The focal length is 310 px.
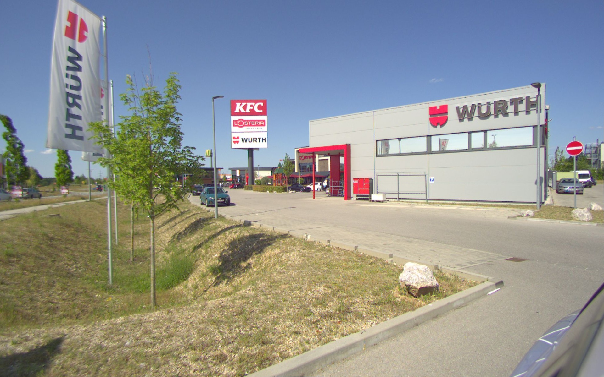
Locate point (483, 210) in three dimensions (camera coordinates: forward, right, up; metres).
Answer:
(15.23, 9.05, -1.18)

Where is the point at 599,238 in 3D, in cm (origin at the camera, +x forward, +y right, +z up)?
(831, 803, -137)

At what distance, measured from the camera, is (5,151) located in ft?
81.7

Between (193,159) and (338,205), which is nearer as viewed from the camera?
(193,159)

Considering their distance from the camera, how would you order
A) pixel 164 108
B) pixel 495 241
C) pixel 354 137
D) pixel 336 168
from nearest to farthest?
1. pixel 164 108
2. pixel 495 241
3. pixel 354 137
4. pixel 336 168

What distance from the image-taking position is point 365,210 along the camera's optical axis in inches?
677

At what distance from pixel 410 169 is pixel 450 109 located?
453 cm

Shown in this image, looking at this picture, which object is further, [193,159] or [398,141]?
[398,141]

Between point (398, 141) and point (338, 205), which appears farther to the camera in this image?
point (398, 141)

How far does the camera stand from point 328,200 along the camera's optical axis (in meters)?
24.1

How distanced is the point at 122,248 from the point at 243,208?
780 cm

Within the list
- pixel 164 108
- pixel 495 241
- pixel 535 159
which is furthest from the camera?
pixel 535 159

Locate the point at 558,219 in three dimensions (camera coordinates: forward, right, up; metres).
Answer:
(11.25, 9.38, -1.21)

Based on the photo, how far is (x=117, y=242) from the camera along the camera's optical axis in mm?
16441

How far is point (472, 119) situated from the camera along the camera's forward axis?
19.6 m

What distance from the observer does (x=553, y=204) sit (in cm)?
1725

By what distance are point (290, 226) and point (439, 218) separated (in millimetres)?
6265

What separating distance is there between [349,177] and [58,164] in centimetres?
3268

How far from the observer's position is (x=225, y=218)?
1571cm

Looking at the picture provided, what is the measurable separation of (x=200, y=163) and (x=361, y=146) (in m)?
17.9

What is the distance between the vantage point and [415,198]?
22285mm

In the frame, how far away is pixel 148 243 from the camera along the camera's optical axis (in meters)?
16.3

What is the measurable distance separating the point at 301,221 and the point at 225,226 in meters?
3.27
